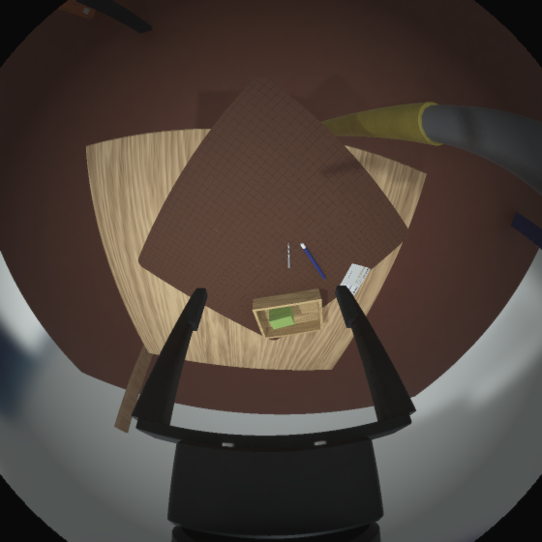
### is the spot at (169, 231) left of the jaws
Yes

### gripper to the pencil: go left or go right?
Right

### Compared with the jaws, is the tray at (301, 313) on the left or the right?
Right

